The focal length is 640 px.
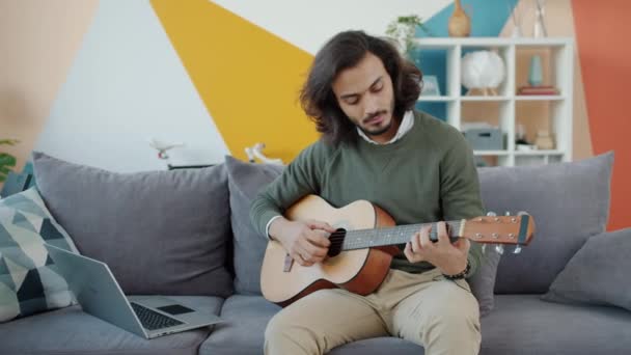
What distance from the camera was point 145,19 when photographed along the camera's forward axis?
375 cm

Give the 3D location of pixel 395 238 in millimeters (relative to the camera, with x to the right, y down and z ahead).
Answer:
(195, 147, 1562)

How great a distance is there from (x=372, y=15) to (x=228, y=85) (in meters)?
0.94

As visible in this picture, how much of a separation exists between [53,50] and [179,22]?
73 centimetres

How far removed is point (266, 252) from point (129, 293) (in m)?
0.51

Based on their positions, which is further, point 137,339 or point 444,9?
point 444,9

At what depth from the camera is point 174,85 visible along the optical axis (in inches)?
149

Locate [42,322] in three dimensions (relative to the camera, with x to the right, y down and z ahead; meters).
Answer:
(-0.78, 0.41, 1.83)

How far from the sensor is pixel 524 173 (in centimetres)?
204

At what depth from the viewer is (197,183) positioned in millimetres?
2219

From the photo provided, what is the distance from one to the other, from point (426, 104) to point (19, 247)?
8.37ft

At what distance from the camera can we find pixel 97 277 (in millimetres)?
1646

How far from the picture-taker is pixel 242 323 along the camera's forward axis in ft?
5.93

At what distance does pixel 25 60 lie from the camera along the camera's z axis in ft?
12.1

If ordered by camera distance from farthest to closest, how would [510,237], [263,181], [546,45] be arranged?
[546,45]
[263,181]
[510,237]

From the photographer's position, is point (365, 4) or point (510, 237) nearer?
point (510, 237)

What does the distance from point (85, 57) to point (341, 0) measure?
153 centimetres

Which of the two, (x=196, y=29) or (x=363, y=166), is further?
(x=196, y=29)

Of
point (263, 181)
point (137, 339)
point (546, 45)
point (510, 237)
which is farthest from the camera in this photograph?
point (546, 45)

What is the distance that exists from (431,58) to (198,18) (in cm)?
139

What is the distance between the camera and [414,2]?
3816mm

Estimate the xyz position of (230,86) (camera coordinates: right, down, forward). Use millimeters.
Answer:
(-498, -535, 3797)

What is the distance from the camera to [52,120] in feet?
12.3
